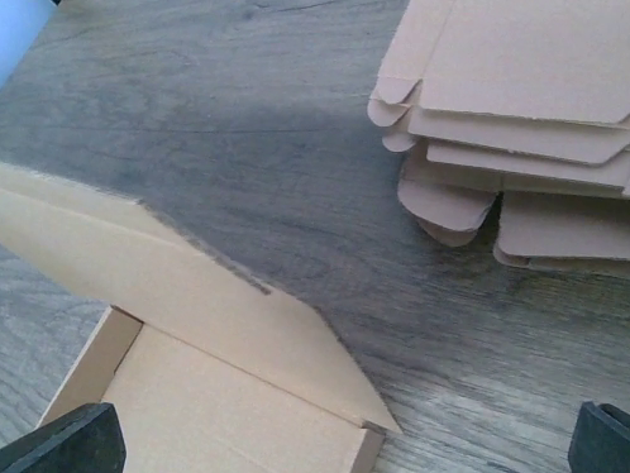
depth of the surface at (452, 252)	10.8 in
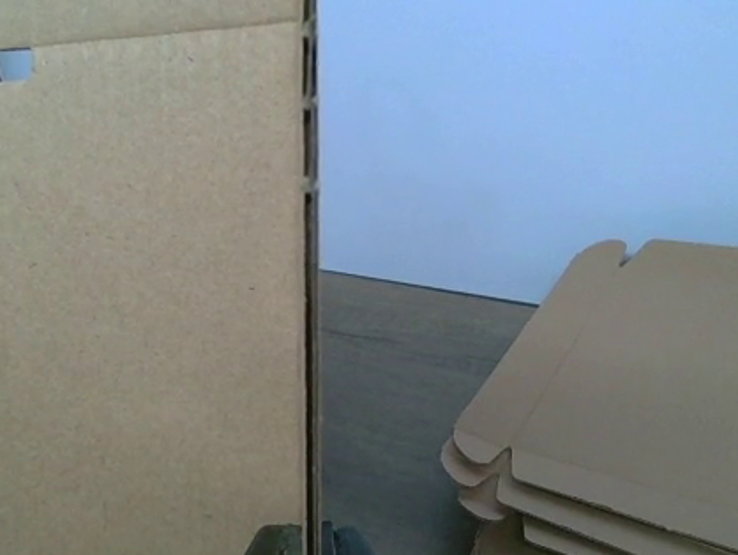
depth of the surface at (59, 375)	4.2 in
